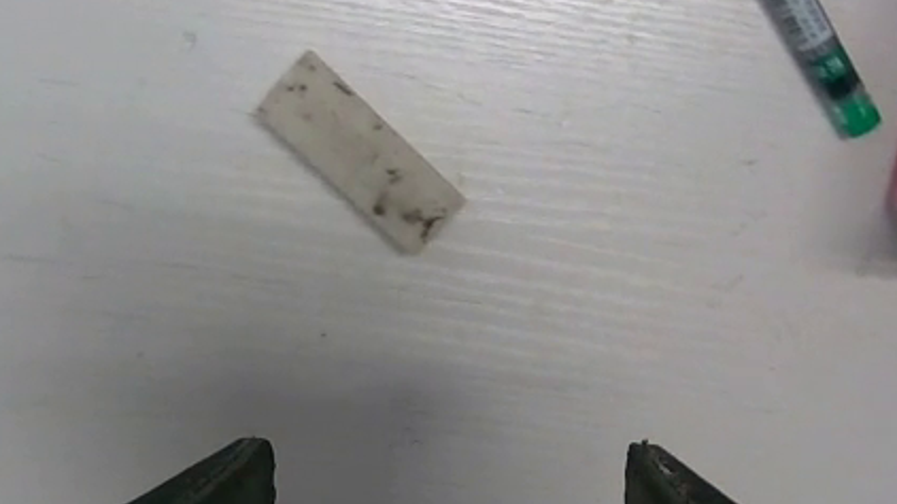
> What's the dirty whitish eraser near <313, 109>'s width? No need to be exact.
roughly 20 millimeters
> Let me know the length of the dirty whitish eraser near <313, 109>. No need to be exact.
roughly 52 millimeters
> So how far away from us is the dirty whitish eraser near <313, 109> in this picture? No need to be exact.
roughly 204 millimeters
